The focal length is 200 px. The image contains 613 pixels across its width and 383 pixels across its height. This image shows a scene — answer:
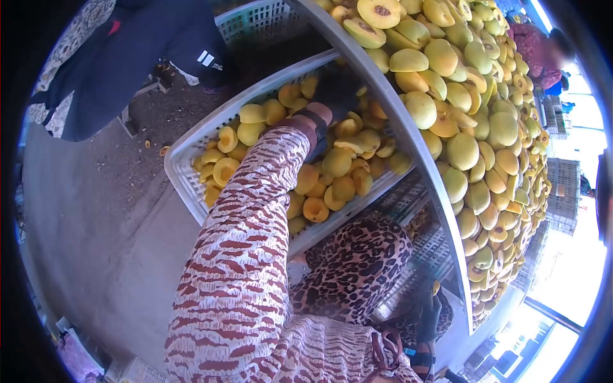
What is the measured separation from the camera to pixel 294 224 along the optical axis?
1.590 ft

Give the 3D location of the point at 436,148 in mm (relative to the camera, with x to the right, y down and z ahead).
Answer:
(212, -84, 280)

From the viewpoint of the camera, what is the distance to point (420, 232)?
0.834 metres

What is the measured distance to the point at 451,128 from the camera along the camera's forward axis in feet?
0.849

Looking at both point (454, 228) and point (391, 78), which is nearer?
point (391, 78)

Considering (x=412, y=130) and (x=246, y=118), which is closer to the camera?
(x=412, y=130)

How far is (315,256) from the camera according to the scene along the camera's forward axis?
1.510 feet

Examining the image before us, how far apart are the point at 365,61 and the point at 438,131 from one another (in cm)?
16.6

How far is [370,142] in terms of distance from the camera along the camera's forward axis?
1.371 feet

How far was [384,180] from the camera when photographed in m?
0.461

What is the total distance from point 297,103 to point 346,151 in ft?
0.554

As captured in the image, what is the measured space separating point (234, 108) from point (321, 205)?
300mm

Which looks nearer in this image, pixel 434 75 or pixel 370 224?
pixel 434 75

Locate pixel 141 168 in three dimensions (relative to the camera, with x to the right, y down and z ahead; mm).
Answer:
(-656, -110, 529)

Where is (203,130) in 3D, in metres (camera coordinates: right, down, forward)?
(-0.231, -0.142, 0.350)

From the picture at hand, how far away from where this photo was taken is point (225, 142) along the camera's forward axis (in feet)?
1.367

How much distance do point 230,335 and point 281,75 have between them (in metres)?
0.429

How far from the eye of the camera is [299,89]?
1.409 ft

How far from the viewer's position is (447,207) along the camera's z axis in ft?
0.934

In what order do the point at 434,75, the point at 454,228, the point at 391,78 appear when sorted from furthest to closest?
the point at 454,228
the point at 391,78
the point at 434,75

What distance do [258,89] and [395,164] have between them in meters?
0.358

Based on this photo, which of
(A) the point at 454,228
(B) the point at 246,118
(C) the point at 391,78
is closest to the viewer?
(C) the point at 391,78

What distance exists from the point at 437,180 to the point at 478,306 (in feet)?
1.846
